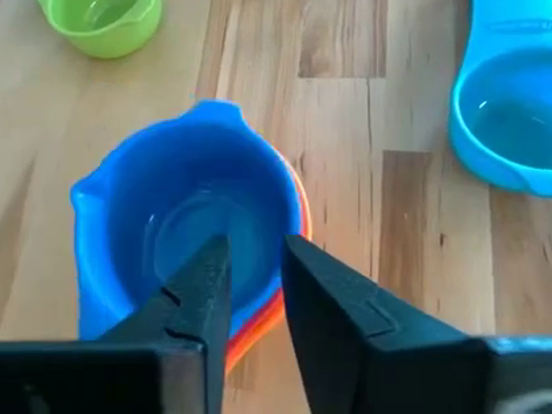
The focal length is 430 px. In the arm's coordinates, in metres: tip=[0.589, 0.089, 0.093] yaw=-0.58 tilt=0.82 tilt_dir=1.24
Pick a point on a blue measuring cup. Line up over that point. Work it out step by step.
Blue measuring cup: pixel (171, 203)
Where the gripper would land: (295, 302)
Gap right in the picture ~ -0.043 m
Gap up in the picture ~ 0.034 m
Picture right, in the arm's axes = (cos(yaw), sin(yaw)) = (cos(-0.58), sin(-0.58)) = (0.836, -0.548)
Picture up, in the arm's axes = (-sin(yaw), cos(yaw)) = (0.548, 0.836)
Move = gap right * picture right + gap up * picture up = -0.043 * (0.836, -0.548) + 0.034 * (0.548, 0.836) = (-0.017, 0.052) m
New position = tip + move = (0.589, 0.089) + (-0.017, 0.052) = (0.572, 0.141) m
Distance to move = sqrt((-0.017)**2 + 0.052**2) = 0.055 m
Lined up before moving (within 0.02 m)? 0.055 >= 0.02, so no
